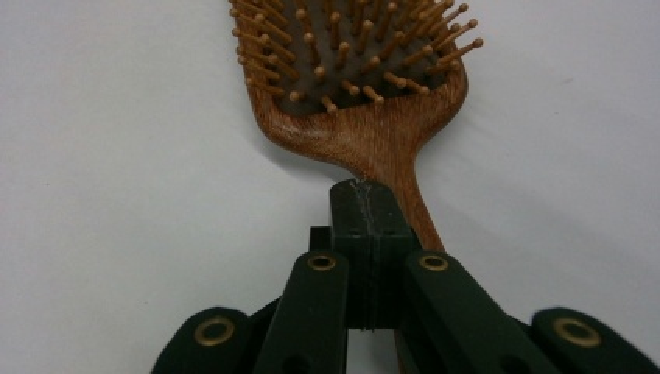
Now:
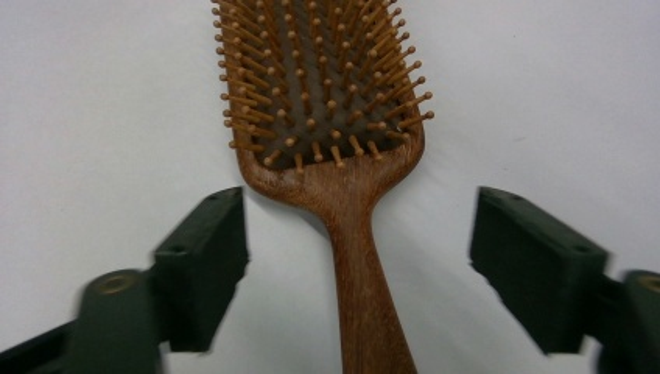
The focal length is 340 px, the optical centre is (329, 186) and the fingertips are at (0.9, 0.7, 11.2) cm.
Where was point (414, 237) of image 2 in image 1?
[463, 192]
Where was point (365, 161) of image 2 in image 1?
[402, 103]
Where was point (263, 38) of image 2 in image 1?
out of view
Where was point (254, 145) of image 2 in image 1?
[273, 87]
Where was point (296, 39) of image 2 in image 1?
out of view
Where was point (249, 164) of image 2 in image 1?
[268, 111]
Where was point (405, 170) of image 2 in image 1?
[449, 113]
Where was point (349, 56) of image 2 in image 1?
out of view
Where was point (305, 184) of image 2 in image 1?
[335, 131]
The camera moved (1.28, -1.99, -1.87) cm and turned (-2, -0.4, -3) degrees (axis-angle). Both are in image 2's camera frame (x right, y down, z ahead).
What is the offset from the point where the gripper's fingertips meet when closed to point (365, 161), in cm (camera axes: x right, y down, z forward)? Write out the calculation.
Match in image 1: (402, 103)
Lens distortion: small
Without the rotation = (402, 103) rotated by (2, 0.4, 3) degrees = (410, 94)
Parallax in y = 94 - 161 = -67 px
Pixels from centre = 94 - 186 = -92 px
Depth = (focal length · move down - pixels from centre · move ahead) / parallax = (340 · (-1.99) - (-92) · (-1.87)) / (-67) = (-676.6 - 172.04) / (-67) = -848.64 / (-67) = 12.7 cm
Right of the camera = (x - centre x) · depth / focal length = (365 - 329) · 12.7 / 340 = 1.3 cm
Down from the camera = (y - centre y) · depth / focal length = (161 - 186) · 12.7 / 340 = -0.9 cm
Offset = (right, down, depth) - fingertips = (1.3, -0.9, 12.7) - (0.9, 0.7, 11.2) = (0.4, -1.6, 1.5) cm
Is that point where the fingertips would close? no
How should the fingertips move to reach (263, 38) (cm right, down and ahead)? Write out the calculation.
Match in image 1: out of view, so can't triangulate
Depth by eye ≈ 14.6 cm
Right of the camera = (x - centre x) · depth / focal length = (263 - 329) · 14.6 / 340 = -2.8 cm
Down from the camera = (y - centre y) · depth / focal length = (38 - 186) · 14.6 / 340 = -6.4 cm
Offset = (right, down, depth) - fingertips = (-2.8, -6.4, 14.6) - (0.9, 0.7, 11.2) = (-3.7, -7.1, 3.4) cm
Is that point where the fingertips would close? no
